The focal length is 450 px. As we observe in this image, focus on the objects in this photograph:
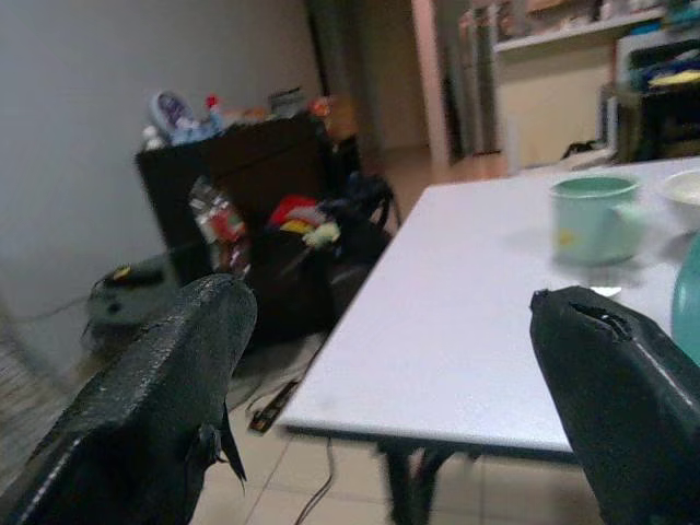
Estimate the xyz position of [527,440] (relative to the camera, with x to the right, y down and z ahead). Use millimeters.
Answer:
(116, 118, 294)

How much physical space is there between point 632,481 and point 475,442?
25.0cm

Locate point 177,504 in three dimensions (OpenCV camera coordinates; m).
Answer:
(-0.026, 0.036, 0.066)

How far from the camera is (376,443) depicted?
0.329 m

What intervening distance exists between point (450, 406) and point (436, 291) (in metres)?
0.184

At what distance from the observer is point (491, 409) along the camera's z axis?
32.4cm

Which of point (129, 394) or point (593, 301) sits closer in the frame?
point (129, 394)

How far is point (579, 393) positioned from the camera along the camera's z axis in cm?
8.1

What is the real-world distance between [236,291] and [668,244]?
52.8cm

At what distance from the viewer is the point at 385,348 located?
42.3 cm

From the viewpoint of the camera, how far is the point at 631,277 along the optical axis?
17.17 inches

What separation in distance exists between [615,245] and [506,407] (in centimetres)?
22.0

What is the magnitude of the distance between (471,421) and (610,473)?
0.260m

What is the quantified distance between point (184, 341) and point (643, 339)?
72mm

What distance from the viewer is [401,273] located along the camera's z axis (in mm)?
564

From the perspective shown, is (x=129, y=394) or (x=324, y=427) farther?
(x=324, y=427)

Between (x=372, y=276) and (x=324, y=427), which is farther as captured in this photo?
(x=372, y=276)

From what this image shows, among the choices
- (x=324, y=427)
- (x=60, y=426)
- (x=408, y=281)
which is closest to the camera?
(x=60, y=426)

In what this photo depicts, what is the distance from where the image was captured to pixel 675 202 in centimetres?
44.6

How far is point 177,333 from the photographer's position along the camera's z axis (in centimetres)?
6.8

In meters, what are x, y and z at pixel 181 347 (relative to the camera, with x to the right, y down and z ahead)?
(-0.026, 0.013, 0.067)

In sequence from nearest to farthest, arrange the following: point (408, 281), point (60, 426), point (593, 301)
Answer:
1. point (60, 426)
2. point (593, 301)
3. point (408, 281)

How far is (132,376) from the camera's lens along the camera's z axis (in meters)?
0.062
